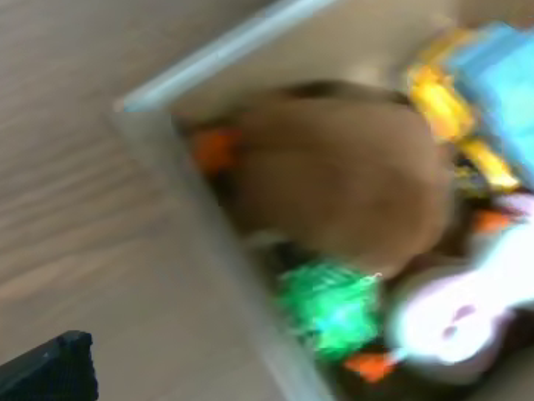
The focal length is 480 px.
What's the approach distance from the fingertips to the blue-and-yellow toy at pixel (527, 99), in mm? Approximately 138mm.
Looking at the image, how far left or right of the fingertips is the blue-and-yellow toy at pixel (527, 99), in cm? Roughly 9.4cm to the right.
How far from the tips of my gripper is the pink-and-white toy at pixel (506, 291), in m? Estimated at 0.143m.
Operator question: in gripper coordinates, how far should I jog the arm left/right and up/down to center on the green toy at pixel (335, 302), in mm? To center the green toy at pixel (335, 302) on the tool axis, the gripper moves 9mm to the right and 79mm down.
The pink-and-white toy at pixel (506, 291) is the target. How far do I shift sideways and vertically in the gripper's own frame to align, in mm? The gripper should go 84mm to the right and 61mm down.
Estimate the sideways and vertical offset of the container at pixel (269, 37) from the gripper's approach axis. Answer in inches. The sideways and vertical offset from the gripper's axis to the container at pixel (269, 37) is 0.8in to the left and 1.6in up.
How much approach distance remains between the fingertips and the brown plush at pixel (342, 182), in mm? Roughly 106mm.
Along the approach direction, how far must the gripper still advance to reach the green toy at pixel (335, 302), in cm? The green toy at pixel (335, 302) is 11.3cm ahead.
